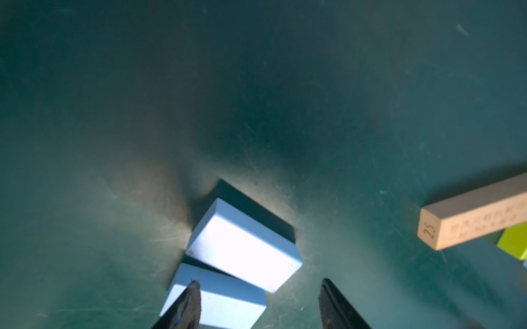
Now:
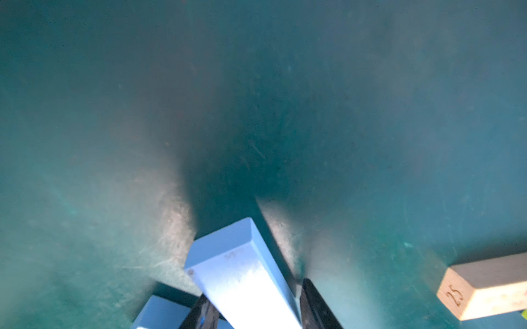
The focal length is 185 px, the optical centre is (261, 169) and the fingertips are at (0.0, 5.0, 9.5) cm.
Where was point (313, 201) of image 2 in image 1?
[299, 164]
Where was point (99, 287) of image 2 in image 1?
[138, 261]
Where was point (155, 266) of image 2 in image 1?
[181, 236]
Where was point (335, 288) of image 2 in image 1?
[329, 237]
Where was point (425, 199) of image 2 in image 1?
[388, 151]
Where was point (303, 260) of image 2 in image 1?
[298, 216]
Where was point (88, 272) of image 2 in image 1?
[129, 249]
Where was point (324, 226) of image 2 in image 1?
[311, 184]
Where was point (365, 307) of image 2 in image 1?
[358, 254]
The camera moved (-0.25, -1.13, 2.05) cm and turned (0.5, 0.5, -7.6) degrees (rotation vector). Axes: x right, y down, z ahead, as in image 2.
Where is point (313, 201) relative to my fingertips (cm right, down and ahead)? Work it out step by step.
Same point in image 1: (299, 164)
Lens distortion: small
Corrected for the turn = (299, 164) rotated by (-0.5, -0.5, 7.6) degrees = (298, 171)
Disparity in y = 171 − 201 = -30 px
Pixels from centre = 171 − 169 = 2 px
Depth = (focal length × move down − pixels from centre × move ahead) / disparity = (185 × (-1.13) − 2 × 2.05) / (-30) = (-209.05 − 4.1) / (-30) = -213.15 / (-30) = 7.1 cm
Right of the camera = (x − centre x) × depth / focal length = (313 − 261) × 7.1 / 185 = 2.0 cm
Down from the camera = (y − centre y) × depth / focal length = (201 − 169) × 7.1 / 185 = 1.2 cm
From the fingertips = (right, down, depth) − fingertips = (2.0, 1.2, 7.1) − (0.0, 5.0, 9.5) = (2.0, -3.8, -2.4) cm
Would closing now pinch that exact spot? no
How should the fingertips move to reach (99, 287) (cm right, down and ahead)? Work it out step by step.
Same point in image 1: (138, 261)
Lens distortion: small
Corrected for the turn = (138, 261) rotated by (-0.5, -0.5, 7.6) degrees = (124, 246)
Disparity in y = 246 − 287 = -41 px
Pixels from centre = 246 − 169 = 77 px
Depth = (focal length × move down − pixels from centre × move ahead) / disparity = (185 × (-1.13) − 77 × 2.05) / (-41) = (-209.05 − 157.85) / (-41) = -366.9 / (-41) = 8.9 cm
Right of the camera ≈ -7.9 cm
Down from the camera ≈ 5.4 cm
From the fingertips = (right, down, depth) − fingertips = (-7.9, 5.4, 8.9) − (0.0, 5.0, 9.5) = (-7.9, 0.4, -0.6) cm
Would closing now pinch that exact spot? no
